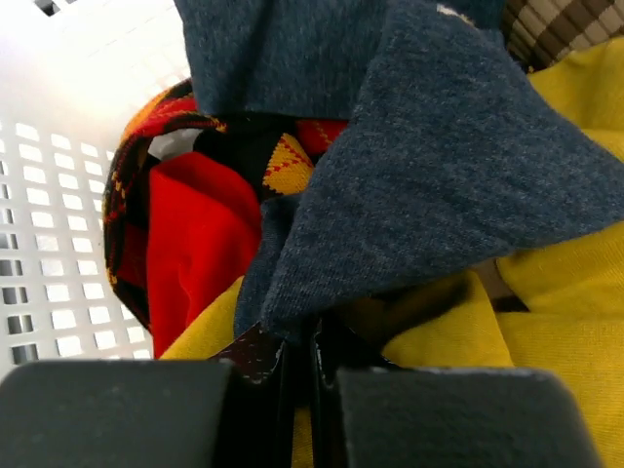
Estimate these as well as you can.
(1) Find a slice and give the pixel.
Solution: Slice not visible.
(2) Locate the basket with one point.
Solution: <59, 195>
